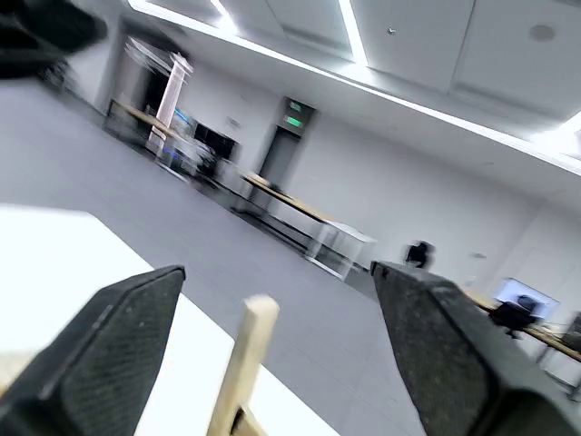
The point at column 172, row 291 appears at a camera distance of 9 centimeters.
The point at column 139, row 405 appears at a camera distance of 7 centimeters.
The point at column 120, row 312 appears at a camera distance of 6 centimeters.
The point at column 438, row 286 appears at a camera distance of 7 centimeters.
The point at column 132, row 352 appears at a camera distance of 7 centimeters.
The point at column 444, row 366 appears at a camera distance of 6 centimeters.
